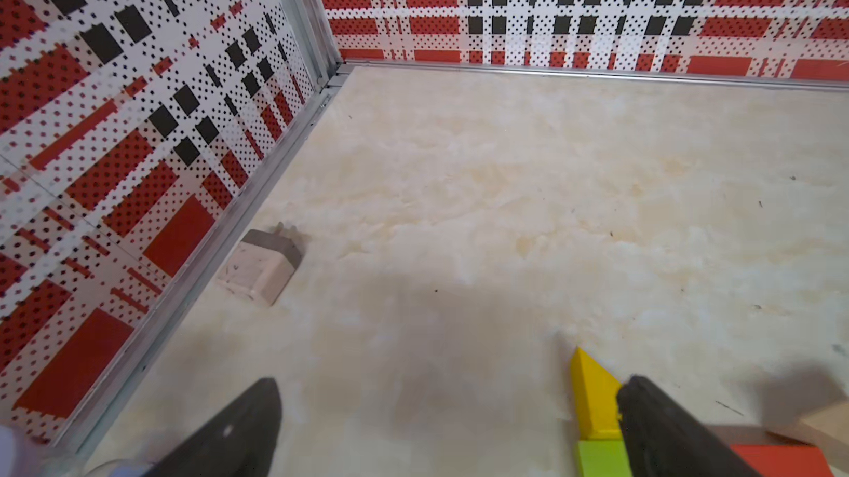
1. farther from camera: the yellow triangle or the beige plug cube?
The beige plug cube
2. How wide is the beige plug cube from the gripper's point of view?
Around 4.6 centimetres
